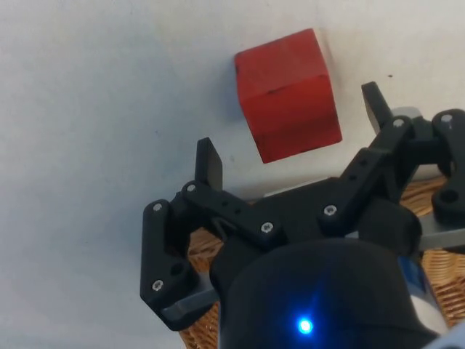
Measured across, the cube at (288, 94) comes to 2 inches.
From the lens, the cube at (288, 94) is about 9 inches away.
